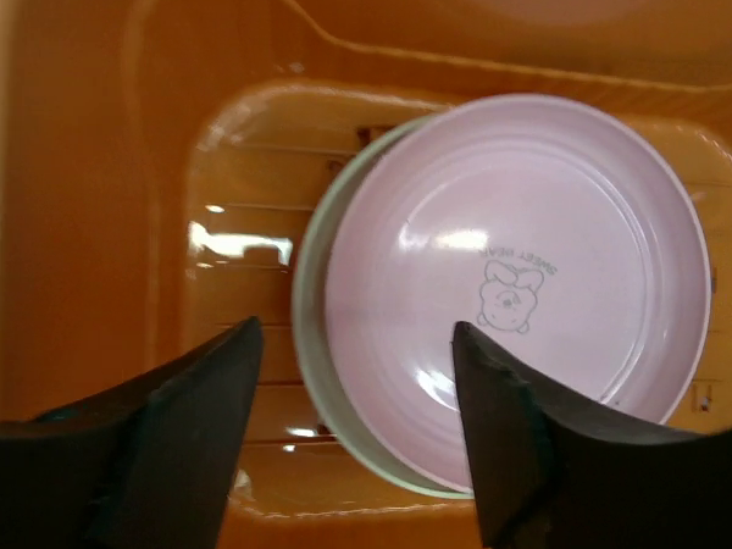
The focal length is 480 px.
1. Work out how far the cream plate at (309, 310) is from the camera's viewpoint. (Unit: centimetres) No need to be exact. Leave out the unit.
21
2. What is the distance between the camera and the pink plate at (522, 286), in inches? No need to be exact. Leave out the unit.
9
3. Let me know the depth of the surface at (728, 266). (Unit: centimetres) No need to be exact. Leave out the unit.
30
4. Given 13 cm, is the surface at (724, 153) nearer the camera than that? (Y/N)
N
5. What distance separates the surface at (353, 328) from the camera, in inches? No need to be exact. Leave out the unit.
8
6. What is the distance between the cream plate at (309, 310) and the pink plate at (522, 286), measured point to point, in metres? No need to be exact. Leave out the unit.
0.10
